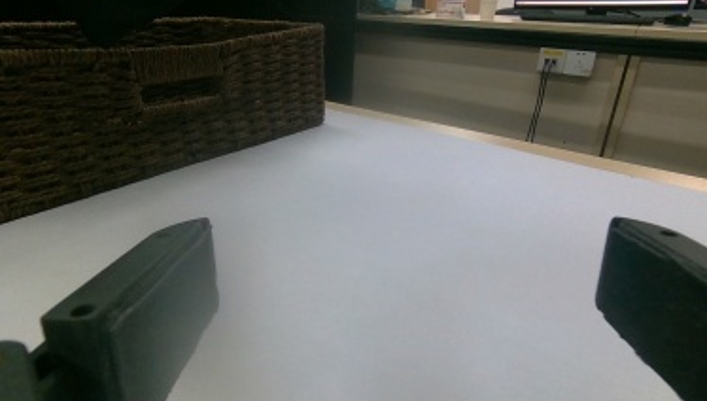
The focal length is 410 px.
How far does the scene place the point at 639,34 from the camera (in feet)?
3.16

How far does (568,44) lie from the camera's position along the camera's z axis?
114.7 cm

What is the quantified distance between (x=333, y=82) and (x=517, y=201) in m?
0.94

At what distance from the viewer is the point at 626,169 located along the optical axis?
1.471 ft

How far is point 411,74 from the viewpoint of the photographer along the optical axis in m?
1.67

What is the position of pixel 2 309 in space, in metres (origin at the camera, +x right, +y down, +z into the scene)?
(-0.194, 0.060, 0.233)

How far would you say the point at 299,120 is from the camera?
0.51 m

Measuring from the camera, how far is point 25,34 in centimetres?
51.1

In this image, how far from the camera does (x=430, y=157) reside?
1.410ft

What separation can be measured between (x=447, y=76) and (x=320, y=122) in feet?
3.89

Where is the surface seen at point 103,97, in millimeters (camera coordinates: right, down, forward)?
(-202, -83, 339)

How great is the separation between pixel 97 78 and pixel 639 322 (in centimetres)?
38.2

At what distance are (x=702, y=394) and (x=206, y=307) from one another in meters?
0.09

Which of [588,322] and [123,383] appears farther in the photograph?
[588,322]

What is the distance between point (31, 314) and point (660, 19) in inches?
68.06

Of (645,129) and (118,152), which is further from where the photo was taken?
(645,129)

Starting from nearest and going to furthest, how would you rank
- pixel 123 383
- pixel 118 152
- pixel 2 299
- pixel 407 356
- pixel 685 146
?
pixel 123 383 < pixel 407 356 < pixel 2 299 < pixel 118 152 < pixel 685 146

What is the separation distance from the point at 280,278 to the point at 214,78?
0.833 ft

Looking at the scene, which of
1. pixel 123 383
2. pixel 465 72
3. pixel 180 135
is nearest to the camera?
pixel 123 383

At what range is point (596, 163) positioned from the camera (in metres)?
0.47

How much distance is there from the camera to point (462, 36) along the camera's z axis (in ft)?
4.88

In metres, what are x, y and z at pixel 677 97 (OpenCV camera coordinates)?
(0.984, -0.313, 1.202)
